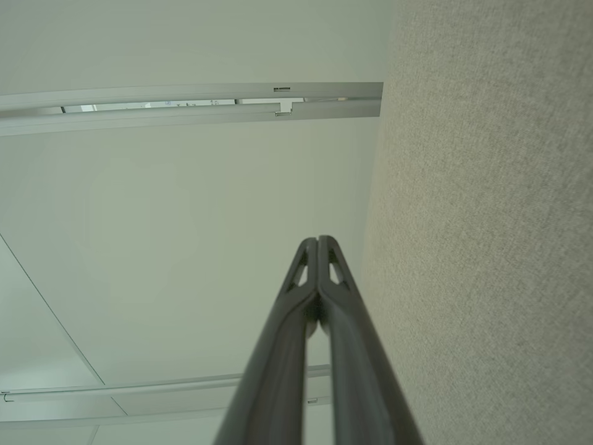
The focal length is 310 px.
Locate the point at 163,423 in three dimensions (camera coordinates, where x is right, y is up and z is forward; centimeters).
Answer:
(-58.0, -87.9, 133.4)

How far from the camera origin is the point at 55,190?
2.386 feet

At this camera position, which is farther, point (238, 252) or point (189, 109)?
point (238, 252)

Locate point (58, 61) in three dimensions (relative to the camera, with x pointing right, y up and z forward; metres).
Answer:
(-0.465, 0.316, 0.593)

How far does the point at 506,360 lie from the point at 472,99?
0.152 m

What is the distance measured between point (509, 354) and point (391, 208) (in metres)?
0.191

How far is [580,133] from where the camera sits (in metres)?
0.111

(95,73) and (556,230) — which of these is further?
(95,73)

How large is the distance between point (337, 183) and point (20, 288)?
0.954 meters

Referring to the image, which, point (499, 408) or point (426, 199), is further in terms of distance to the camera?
point (426, 199)

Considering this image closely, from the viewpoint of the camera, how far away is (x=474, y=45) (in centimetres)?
16.9

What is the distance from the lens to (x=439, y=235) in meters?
0.223

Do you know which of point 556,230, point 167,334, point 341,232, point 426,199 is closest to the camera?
point 556,230

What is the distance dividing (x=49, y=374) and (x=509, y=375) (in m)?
1.475

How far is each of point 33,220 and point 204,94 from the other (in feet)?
1.824

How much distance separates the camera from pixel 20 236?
79.4cm

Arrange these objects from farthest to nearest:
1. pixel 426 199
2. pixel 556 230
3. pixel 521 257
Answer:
1. pixel 426 199
2. pixel 521 257
3. pixel 556 230

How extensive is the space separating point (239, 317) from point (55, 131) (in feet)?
2.316

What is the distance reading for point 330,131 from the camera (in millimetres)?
688

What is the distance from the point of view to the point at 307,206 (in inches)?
31.22

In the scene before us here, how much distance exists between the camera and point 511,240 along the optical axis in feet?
0.499

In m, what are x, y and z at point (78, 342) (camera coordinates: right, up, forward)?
(-0.737, -0.405, 1.038)

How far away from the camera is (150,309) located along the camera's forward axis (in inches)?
37.92
